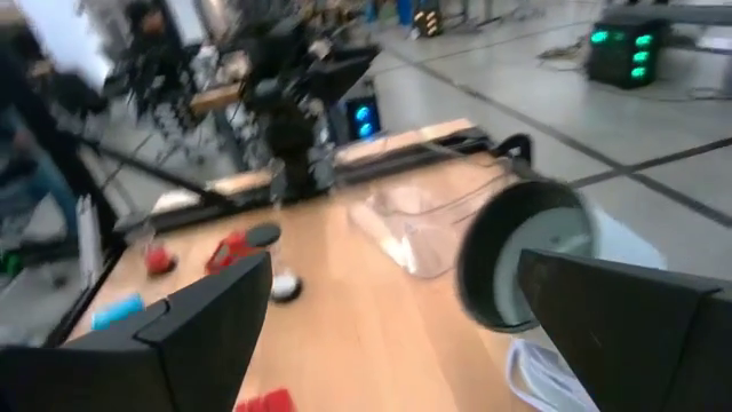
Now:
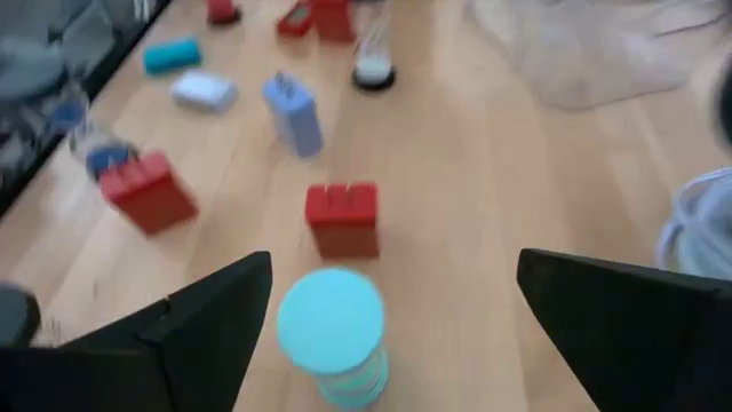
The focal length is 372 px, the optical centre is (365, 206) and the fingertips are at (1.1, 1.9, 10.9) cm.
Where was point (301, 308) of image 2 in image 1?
out of view
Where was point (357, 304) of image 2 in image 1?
out of view
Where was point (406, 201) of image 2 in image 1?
[320, 391]
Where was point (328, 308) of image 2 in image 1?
out of view
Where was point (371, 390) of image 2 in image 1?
out of view
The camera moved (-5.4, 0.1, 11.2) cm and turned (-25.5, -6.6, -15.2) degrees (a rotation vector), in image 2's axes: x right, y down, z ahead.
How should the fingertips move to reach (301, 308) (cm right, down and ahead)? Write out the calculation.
In image 1: out of view, so can't triangulate
Estimated depth ≈ 15.1 cm
Right of the camera = (x − centre x) × depth / focal length = (301 − 365) × 15.1 / 372 = -2.6 cm
Down from the camera = (y − centre y) × depth / focal length = (308 − 206) × 15.1 / 372 = 4.1 cm
Offset = (right, down, depth) − fingertips = (-2.6, 4.1, 15.1) − (1.1, 1.9, 10.9) = (-3.7, 2.2, 4.2) cm
Between the fingers? no
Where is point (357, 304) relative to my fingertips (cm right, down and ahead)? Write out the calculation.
In image 1: out of view, so can't triangulate
Estimated depth ≈ 15.0 cm
Right of the camera = (x − centre x) × depth / focal length = (357 − 365) × 15.0 / 372 = -0.3 cm
Down from the camera = (y − centre y) × depth / focal length = (304 − 206) × 15.0 / 372 = 4.0 cm
Offset = (right, down, depth) − fingertips = (-0.3, 4.0, 15.0) − (1.1, 1.9, 10.9) = (-1.4, 2.1, 4.1) cm
Between the fingers? no
